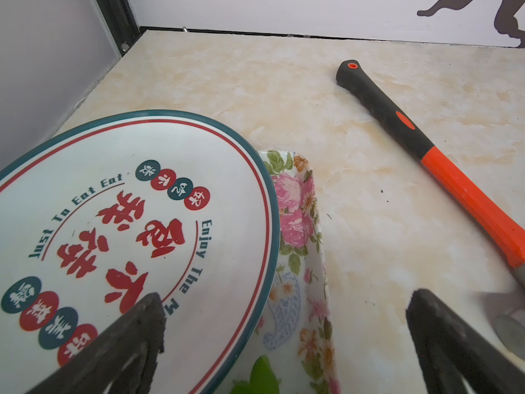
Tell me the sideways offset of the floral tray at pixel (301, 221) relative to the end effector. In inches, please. 0.5 in right
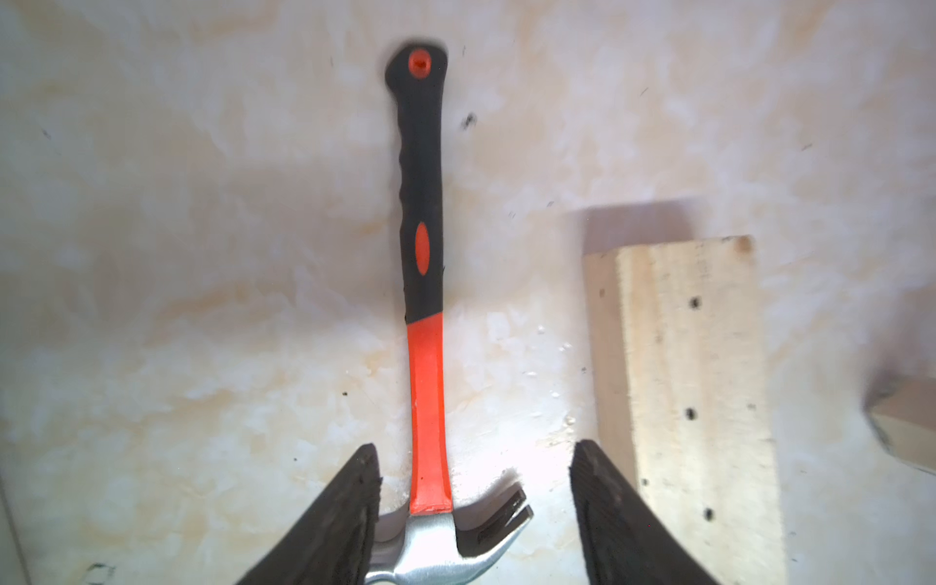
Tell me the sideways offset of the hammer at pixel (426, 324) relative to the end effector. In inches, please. 1.0 in left
